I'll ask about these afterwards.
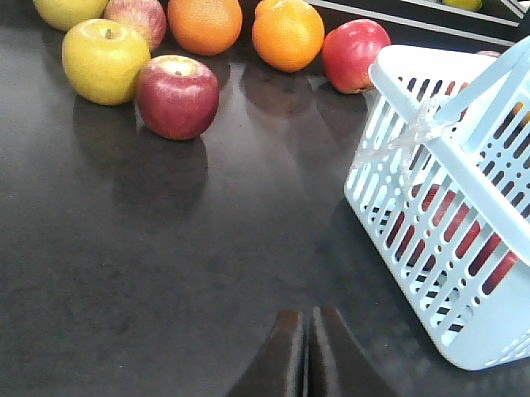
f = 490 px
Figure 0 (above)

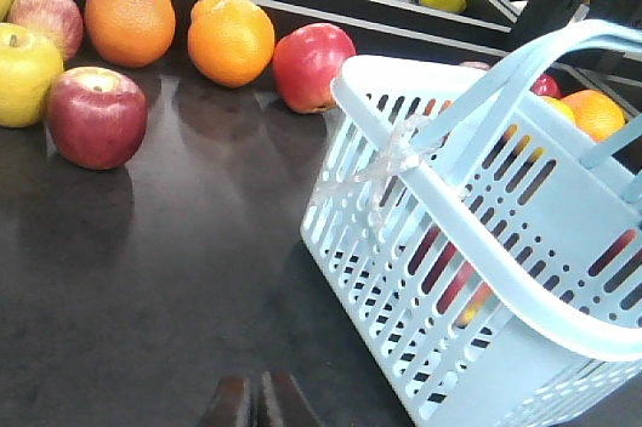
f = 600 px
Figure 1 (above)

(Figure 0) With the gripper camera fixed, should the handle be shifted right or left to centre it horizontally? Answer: left
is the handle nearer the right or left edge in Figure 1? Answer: right
